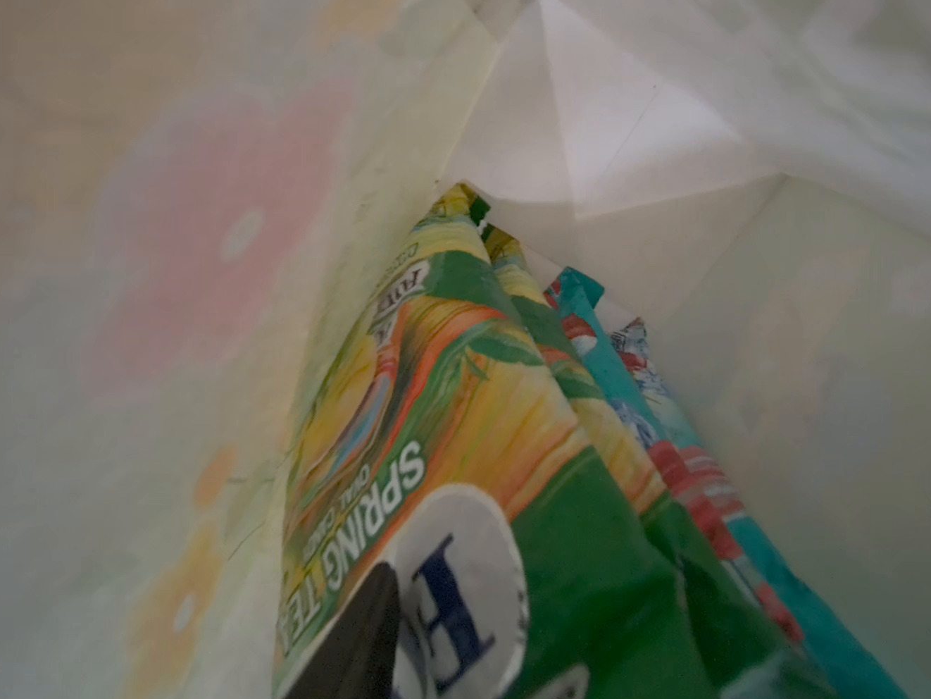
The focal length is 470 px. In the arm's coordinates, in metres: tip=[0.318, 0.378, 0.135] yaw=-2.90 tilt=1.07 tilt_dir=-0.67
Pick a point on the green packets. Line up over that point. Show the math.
Green packets: pixel (492, 481)
Spot straight below the gripper: (493, 585)
Offset right in the image ≈ 0.004 m
Offset up in the image ≈ 0.019 m
Image right, in the arm's axes = (cos(yaw), sin(yaw)) = (cos(-2.90), sin(-2.90)) = (-0.971, -0.239)
Image up, in the arm's axes = (-sin(yaw), cos(yaw)) = (0.239, -0.971)
Move = offset right · image right + offset up · image up = 0.004 · (-0.971, -0.239) + 0.019 · (0.239, -0.971) = (0.001, -0.019) m
New position = tip + move = (0.318, 0.378) + (0.001, -0.019) = (0.319, 0.359) m
Distance to move = √(0.001² + (-0.019)²) = 0.019 m
Lined up before moving (within 0.02 m)? 0.019 < 0.02, so yes
